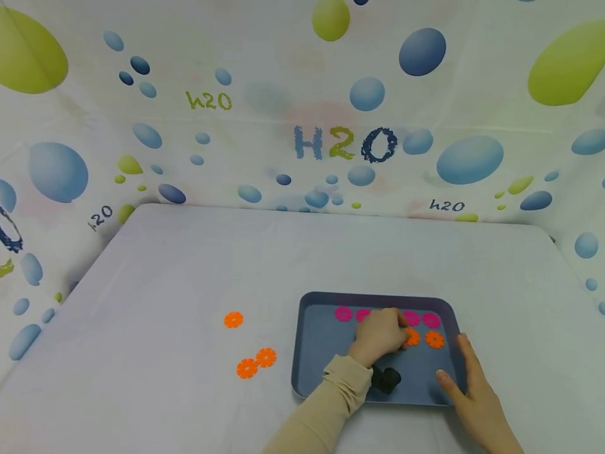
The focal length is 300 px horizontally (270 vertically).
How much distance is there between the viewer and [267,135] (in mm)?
590

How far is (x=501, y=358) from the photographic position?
1.955ft

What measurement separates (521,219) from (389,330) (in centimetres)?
53.7

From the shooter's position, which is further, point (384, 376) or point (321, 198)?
point (321, 198)

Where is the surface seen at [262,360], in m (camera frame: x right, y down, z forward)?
(-0.064, 0.238, 0.493)

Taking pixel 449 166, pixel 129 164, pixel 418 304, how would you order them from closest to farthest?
pixel 418 304 → pixel 449 166 → pixel 129 164

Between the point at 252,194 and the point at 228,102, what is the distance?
0.241 meters

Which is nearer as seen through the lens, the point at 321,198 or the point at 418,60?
the point at 418,60

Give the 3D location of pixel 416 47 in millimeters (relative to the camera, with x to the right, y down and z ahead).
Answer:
(167, -292, 431)

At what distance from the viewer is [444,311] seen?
52.5 centimetres

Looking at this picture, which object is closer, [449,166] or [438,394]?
[438,394]

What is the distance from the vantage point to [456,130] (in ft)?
1.757

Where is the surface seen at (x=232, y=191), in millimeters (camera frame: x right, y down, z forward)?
(-164, -92, 722)

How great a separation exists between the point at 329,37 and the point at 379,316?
1.536ft

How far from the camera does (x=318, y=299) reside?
550mm

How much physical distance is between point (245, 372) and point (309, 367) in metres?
0.100

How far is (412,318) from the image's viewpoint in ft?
1.767

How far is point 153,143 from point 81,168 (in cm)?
14.5

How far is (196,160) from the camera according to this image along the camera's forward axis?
25.64 inches

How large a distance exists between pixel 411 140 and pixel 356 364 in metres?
0.443

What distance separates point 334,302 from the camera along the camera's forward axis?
0.557 metres

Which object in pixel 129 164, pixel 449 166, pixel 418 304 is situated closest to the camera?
pixel 418 304

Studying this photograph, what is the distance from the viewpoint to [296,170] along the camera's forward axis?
65.5cm
